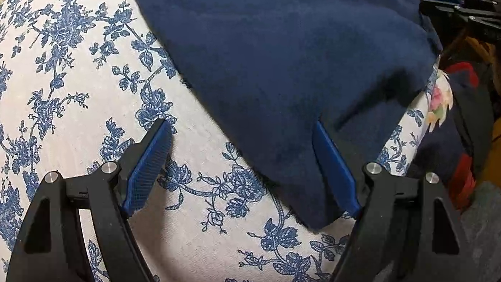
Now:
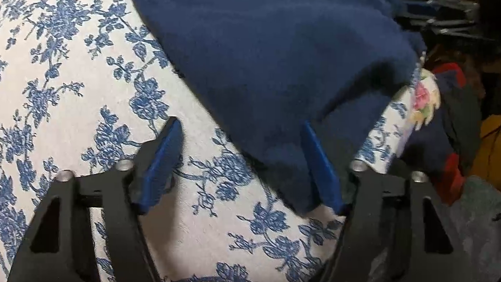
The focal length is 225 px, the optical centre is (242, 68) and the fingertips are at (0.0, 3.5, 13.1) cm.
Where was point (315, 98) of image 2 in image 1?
[329, 107]
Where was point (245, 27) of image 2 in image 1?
[256, 33]
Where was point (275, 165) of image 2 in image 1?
[287, 180]
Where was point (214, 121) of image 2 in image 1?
[225, 134]
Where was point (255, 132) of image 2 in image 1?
[266, 146]
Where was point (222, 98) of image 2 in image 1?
[232, 110]
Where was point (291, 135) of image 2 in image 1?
[304, 146]
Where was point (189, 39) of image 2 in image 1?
[197, 47]
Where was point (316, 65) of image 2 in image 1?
[332, 74]
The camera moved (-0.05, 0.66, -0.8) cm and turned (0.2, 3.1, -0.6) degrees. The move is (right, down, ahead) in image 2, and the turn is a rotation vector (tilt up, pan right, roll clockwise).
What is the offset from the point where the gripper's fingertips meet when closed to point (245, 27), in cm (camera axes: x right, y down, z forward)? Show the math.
Same point in image 1: (256, 33)
Lens distortion: small
With the camera's turn undone = (256, 33) rotated by (-0.2, -3.1, 0.6) degrees = (244, 34)
Shift in y = 34 - 27 = 7 px, too small to triangulate
Depth ~ 15.3 cm
Right of the camera = (x - centre x) * depth / focal length = (245 - 242) * 15.3 / 225 = 0.2 cm
Down from the camera = (y - centre y) * depth / focal length = (27 - 68) * 15.3 / 225 = -2.8 cm
From the fingertips = (right, down, depth) - fingertips = (0.2, -2.8, 15.3) - (0.0, 3.5, 13.1) = (0.2, -6.3, 2.2) cm
Between the fingers? no
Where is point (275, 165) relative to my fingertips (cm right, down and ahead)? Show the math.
Same point in image 1: (287, 180)
Lens distortion: too large to triangulate
Depth ~ 11.3 cm
Right of the camera ~ 1.8 cm
Down from the camera ~ 5.3 cm
From the fingertips = (right, down, depth) - fingertips = (1.8, 5.3, 11.3) - (0.0, 3.5, 13.1) = (1.8, 1.8, -1.8) cm
Between the fingers? maybe
